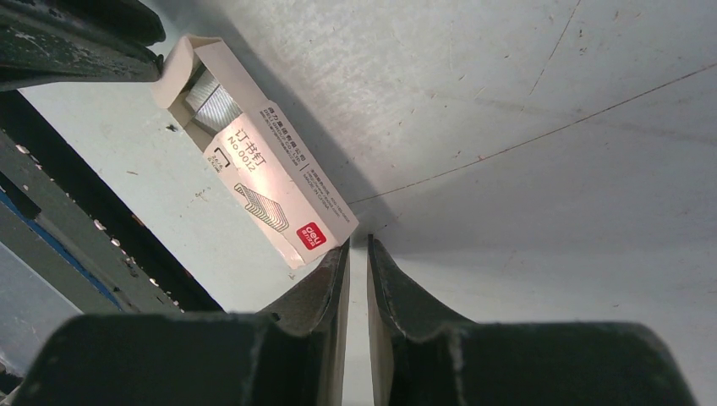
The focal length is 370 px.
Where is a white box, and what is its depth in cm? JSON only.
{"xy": [259, 158], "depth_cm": 11.8}
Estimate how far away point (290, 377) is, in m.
0.044
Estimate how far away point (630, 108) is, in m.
0.093
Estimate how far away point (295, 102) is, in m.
0.125
